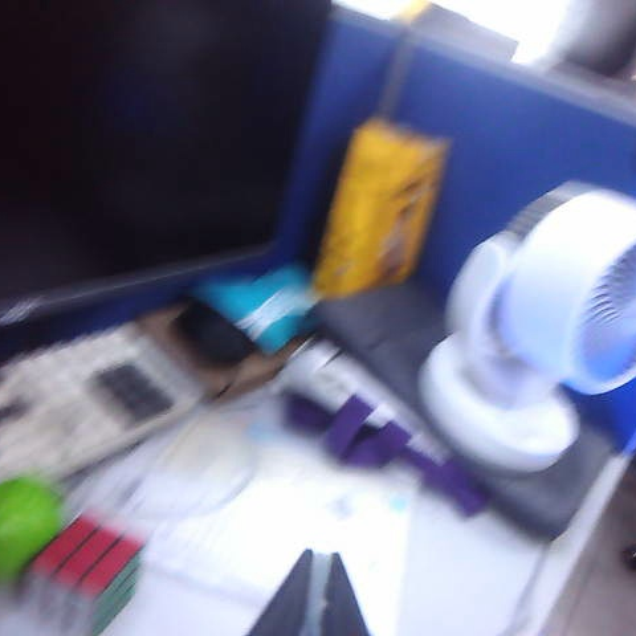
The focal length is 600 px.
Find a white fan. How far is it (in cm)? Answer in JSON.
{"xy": [575, 297], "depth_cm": 59.4}
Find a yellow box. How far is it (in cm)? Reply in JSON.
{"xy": [390, 178], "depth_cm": 86.3}
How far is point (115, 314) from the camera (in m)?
0.750
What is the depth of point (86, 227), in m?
0.487
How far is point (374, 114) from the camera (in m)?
1.004
